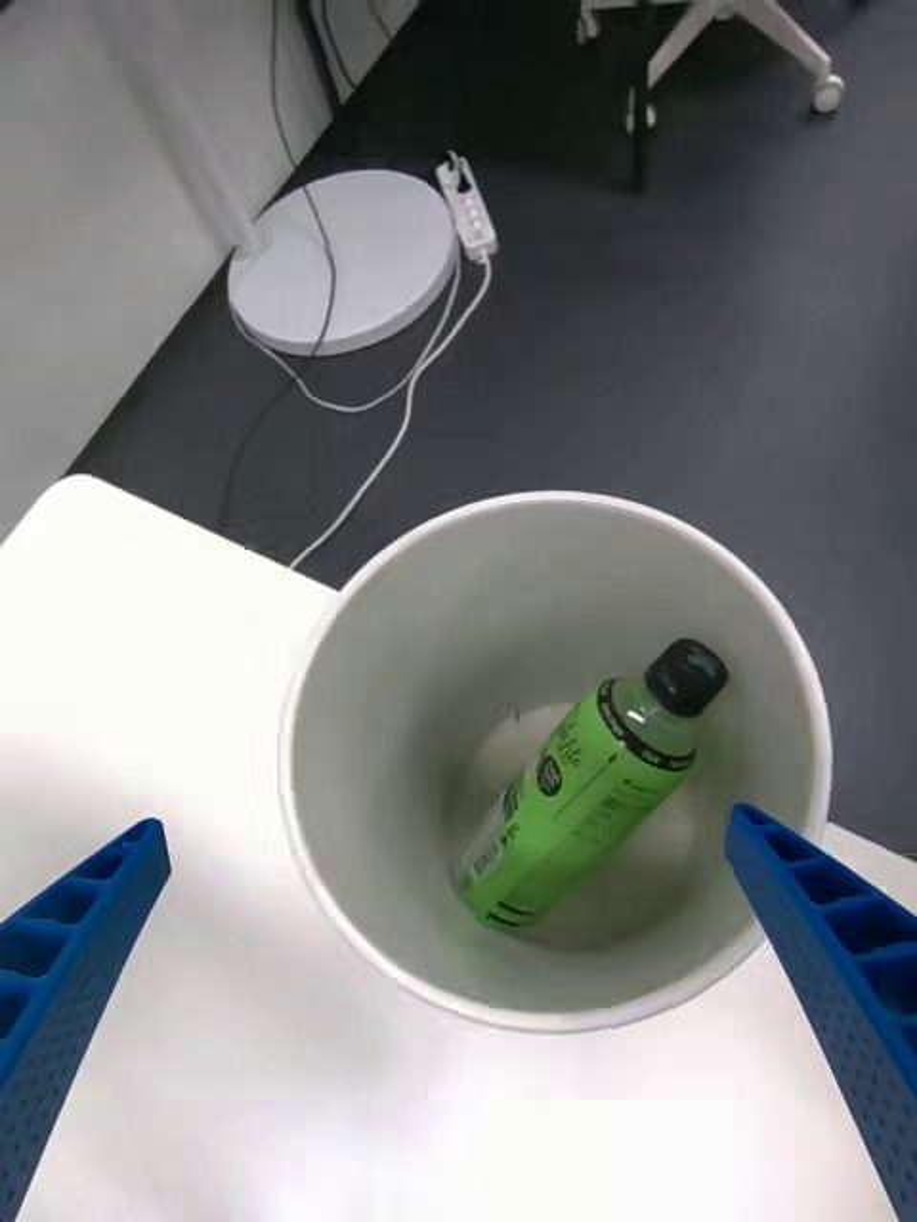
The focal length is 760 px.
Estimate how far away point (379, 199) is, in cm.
182.2
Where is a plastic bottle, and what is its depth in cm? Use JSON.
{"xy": [583, 791], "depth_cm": 36.2}
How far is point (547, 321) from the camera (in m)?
1.605
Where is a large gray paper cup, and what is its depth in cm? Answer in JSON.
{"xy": [363, 650], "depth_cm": 34.8}
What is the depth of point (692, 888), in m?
0.405
